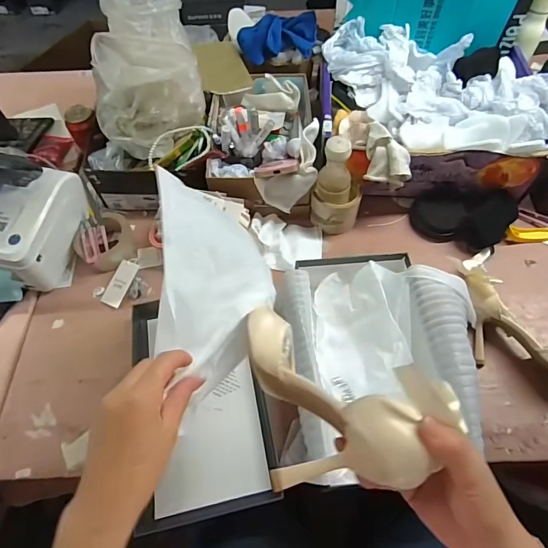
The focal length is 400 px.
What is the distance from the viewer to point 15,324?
2.179 feet

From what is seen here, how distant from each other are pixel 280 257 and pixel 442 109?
393mm

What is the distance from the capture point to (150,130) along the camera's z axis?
0.687 meters

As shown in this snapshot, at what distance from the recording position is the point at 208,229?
0.445 meters

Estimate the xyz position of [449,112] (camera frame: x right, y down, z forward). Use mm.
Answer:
(312, -288, 678)

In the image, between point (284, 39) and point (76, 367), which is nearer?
point (76, 367)

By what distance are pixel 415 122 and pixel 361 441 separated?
21.98 inches

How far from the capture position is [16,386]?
0.626 m

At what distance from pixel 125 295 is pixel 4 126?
1.433 ft

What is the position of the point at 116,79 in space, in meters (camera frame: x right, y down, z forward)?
(-0.255, -0.315, 0.611)

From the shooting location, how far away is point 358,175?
2.198ft

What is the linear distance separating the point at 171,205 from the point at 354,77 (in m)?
0.498

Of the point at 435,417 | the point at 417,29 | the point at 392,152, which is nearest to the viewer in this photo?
the point at 435,417

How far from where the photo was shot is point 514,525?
1.065ft

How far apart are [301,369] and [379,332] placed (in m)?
0.143

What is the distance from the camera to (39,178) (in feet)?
2.098

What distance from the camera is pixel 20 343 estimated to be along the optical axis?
0.653m

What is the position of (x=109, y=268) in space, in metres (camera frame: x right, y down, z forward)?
(-0.293, -0.013, 0.709)

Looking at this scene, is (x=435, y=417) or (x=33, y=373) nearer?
(x=435, y=417)

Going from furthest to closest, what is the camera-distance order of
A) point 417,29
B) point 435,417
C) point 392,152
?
point 417,29
point 392,152
point 435,417

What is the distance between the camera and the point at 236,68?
2.563 ft

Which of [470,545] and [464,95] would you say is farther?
[464,95]

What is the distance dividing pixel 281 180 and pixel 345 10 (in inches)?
14.71
